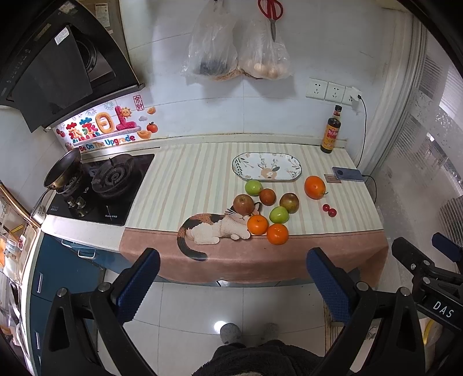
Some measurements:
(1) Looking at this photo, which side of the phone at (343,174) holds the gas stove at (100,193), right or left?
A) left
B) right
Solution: A
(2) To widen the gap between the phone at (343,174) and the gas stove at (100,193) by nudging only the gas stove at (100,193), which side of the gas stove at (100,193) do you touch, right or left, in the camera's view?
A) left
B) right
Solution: B
